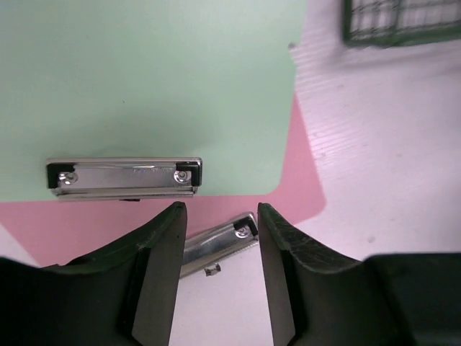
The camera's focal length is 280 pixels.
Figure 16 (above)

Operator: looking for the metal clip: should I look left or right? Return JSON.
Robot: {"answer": "left"}
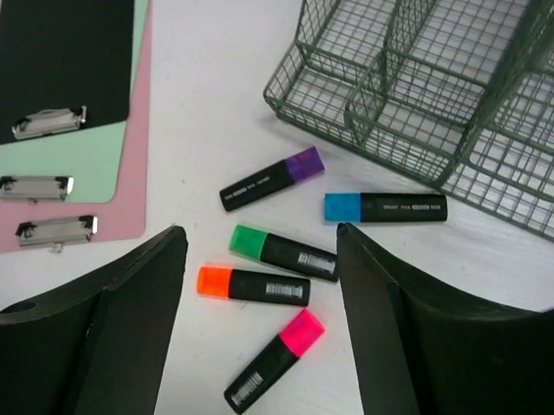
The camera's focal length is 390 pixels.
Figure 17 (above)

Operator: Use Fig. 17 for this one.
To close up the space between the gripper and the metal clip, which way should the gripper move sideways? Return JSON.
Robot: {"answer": "left"}
